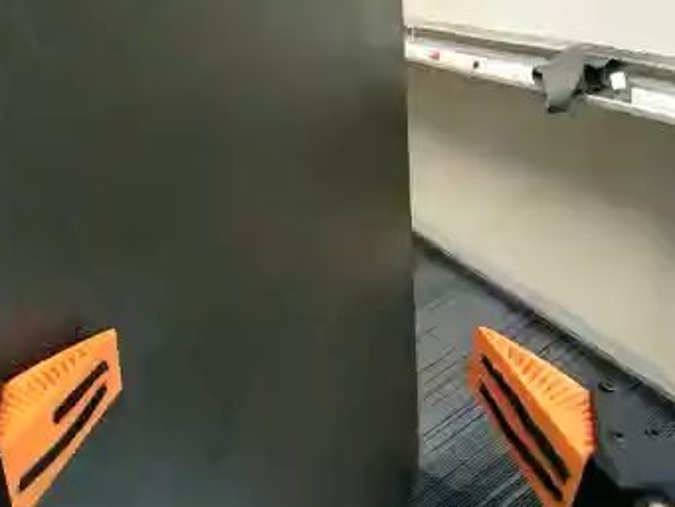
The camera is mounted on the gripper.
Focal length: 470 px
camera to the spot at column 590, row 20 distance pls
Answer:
Approx. 77.9 centimeters
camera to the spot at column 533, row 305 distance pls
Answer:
Approx. 124.8 centimeters
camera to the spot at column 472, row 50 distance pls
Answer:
Approx. 97.8 centimeters
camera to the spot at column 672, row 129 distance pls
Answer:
Approx. 89.5 centimeters
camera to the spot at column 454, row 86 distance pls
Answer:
Approx. 128.4 centimeters
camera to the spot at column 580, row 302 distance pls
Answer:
Approx. 121.2 centimeters
